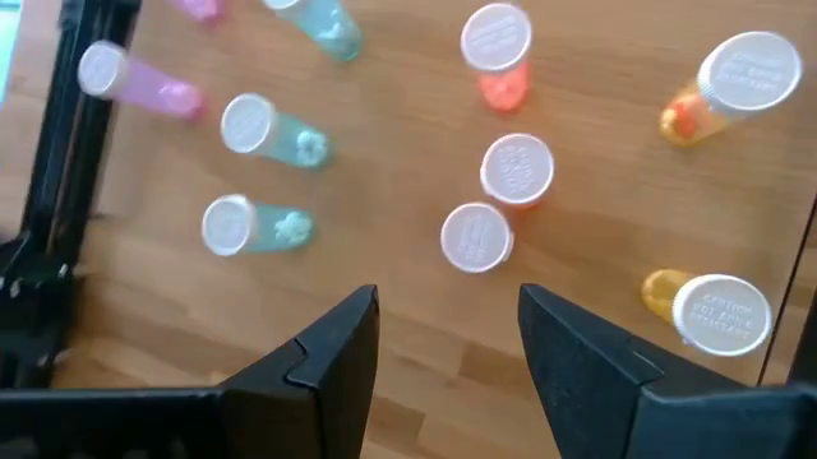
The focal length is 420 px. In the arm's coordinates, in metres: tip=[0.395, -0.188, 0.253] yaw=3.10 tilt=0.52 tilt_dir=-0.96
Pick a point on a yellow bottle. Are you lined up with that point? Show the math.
Yellow bottle: at (749, 72)
Spot straight below the gripper: (507, 275)
Gap right in the picture ≈ 0.085 m
Gap up in the picture ≈ 0.072 m
Picture right, in the arm's axes = (cos(yaw), sin(yaw)) = (cos(3.10), sin(3.10)) = (-0.999, 0.042)
Picture up, in the arm's axes = (-sin(yaw), cos(yaw)) = (-0.042, -0.999)
Move = gap right · picture right + gap up · picture up = 0.085 · (-0.999, 0.042) + 0.072 · (-0.042, -0.999) = (-0.088, -0.068) m
Goal = tip + move = (0.395, -0.188) + (-0.088, -0.068) = (0.307, -0.256) m
Distance to move = √((-0.088)² + (-0.068)²) = 0.111 m
Lined up (within 0.02 m)? 0.111 ≥ 0.02, so no
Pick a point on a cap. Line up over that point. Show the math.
Cap: at (475, 235)
Spot straight below the gripper: (507, 275)
Gap right in the picture ≈ -0.005 m
Gap up in the picture ≈ 0.019 m
Picture right, in the arm's axes = (cos(yaw), sin(yaw)) = (cos(3.10), sin(3.10)) = (-0.999, 0.042)
Picture up, in the arm's axes = (-sin(yaw), cos(yaw)) = (-0.042, -0.999)
Move = gap right · picture right + gap up · picture up = -0.005 · (-0.999, 0.042) + 0.019 · (-0.042, -0.999) = (0.004, -0.019) m
Goal = tip + move = (0.395, -0.188) + (0.004, -0.019) = (0.399, -0.207) m
Distance to move = √(0.004² + (-0.019)²) = 0.019 m
Lined up to begin with (within 0.02 m)? 0.019 < 0.02, so yes
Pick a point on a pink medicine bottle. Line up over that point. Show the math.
Pink medicine bottle: at (498, 31)
Spot straight below the gripper: (507, 275)
Gap right in the picture ≈ 0.004 m
Gap up in the picture ≈ 0.095 m
Picture right, in the arm's axes = (cos(yaw), sin(yaw)) = (cos(3.10), sin(3.10)) = (-0.999, 0.042)
Picture up, in the arm's axes = (-sin(yaw), cos(yaw)) = (-0.042, -0.999)
Move = gap right · picture right + gap up · picture up = 0.004 · (-0.999, 0.042) + 0.095 · (-0.042, -0.999) = (-0.008, -0.095) m
Goal = tip + move = (0.395, -0.188) + (-0.008, -0.095) = (0.387, -0.283) m
Distance to move = √((-0.008)² + (-0.095)²) = 0.095 m
Lined up to begin with (within 0.02 m)? 0.095 ≥ 0.02, so no
